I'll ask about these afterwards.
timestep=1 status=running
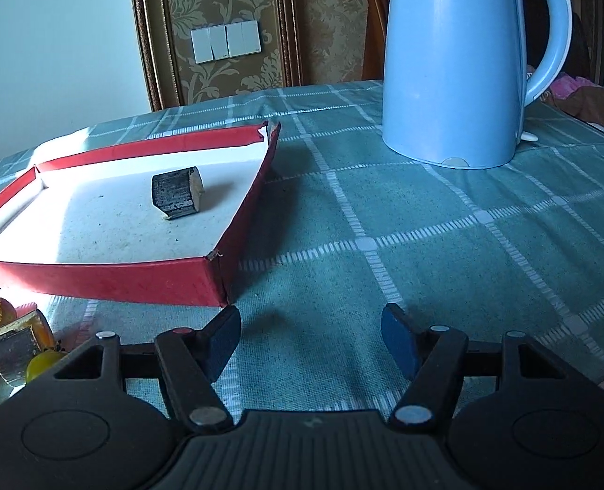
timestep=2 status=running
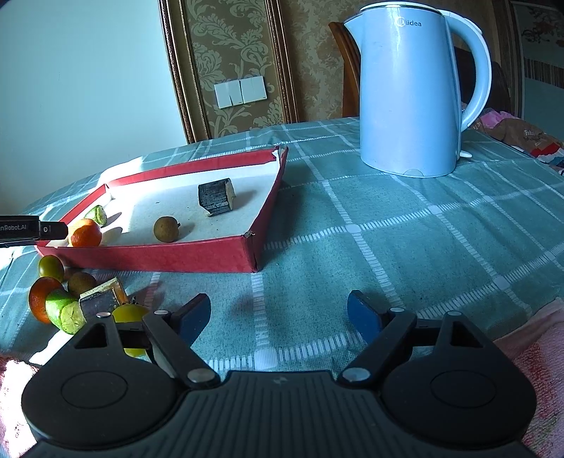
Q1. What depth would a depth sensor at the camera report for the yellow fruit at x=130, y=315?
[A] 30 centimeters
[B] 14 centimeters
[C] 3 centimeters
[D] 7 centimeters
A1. [B]

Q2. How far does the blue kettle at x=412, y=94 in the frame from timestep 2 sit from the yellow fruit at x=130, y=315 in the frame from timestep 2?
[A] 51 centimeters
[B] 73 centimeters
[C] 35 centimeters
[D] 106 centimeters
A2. [C]

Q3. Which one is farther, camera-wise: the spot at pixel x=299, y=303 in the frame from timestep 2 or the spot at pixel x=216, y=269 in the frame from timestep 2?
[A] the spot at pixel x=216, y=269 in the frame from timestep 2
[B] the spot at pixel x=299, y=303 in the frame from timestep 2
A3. [A]

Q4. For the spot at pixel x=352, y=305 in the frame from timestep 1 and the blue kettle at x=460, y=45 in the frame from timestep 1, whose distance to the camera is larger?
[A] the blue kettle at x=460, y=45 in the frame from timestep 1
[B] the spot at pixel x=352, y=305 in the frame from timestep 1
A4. [A]

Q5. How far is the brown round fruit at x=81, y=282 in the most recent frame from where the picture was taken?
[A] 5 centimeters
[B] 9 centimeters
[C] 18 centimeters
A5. [C]

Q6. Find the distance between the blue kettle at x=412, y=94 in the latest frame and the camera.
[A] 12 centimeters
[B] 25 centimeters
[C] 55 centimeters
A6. [B]

